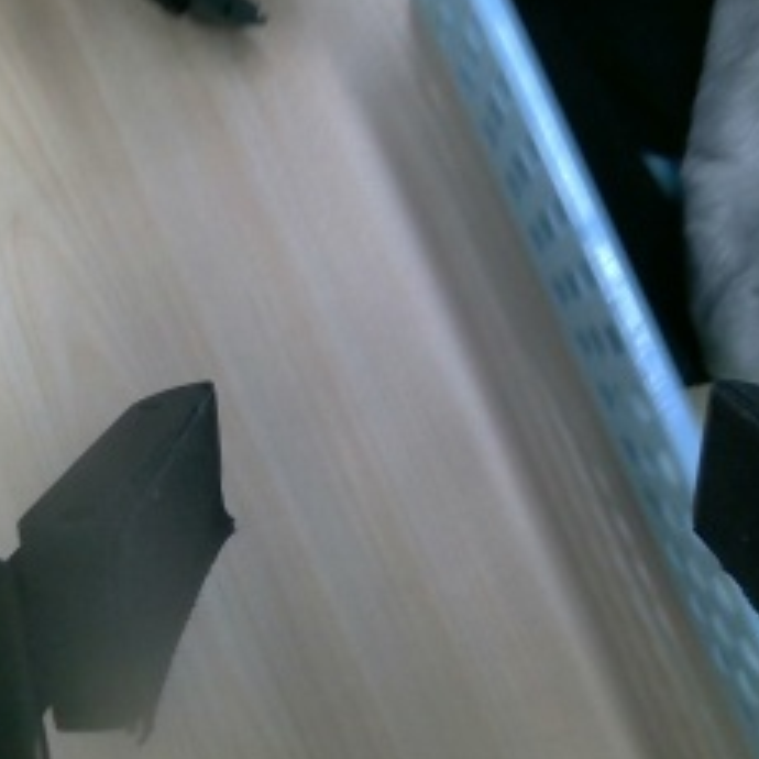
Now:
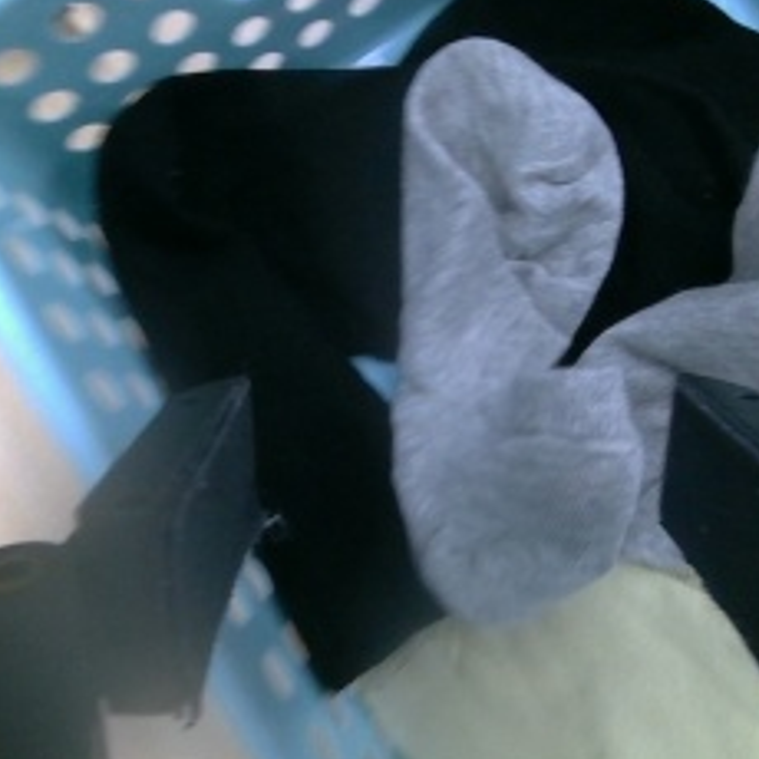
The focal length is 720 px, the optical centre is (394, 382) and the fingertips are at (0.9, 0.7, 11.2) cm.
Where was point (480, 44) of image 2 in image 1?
out of view
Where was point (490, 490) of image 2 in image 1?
out of view
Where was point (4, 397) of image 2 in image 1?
[291, 147]
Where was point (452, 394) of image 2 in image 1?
[752, 165]
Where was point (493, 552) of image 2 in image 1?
out of view
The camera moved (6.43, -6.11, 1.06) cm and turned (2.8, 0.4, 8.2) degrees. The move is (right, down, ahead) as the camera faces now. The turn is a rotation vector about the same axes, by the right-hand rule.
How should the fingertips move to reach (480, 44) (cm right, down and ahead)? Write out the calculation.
In image 1: out of view, so can't triangulate
Estimated depth: about 17.3 cm
Right of the camera = (x - centre x) * depth / focal length = (480 - 394) * 17.3 / 720 = 2.1 cm
Down from the camera = (y - centre y) * depth / focal length = (44 - 382) * 17.3 / 720 = -8.1 cm
From the fingertips = (right, down, depth) - fingertips = (2.1, -8.1, 17.3) - (0.9, 0.7, 11.2) = (1.2, -8.8, 6.1) cm
Is that point where the fingertips would close? no
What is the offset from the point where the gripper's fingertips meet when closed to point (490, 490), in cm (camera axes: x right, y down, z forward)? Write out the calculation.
In image 1: out of view, so can't triangulate
Estimated depth: about 15.8 cm
Right of the camera = (x - centre x) * depth / focal length = (490 - 394) * 15.8 / 720 = 2.1 cm
Down from the camera = (y - centre y) * depth / focal length = (490 - 382) * 15.8 / 720 = 2.4 cm
From the fingertips = (right, down, depth) - fingertips = (2.1, 2.4, 15.8) - (0.9, 0.7, 11.2) = (1.2, 1.7, 4.6) cm
Is that point where the fingertips would close? no
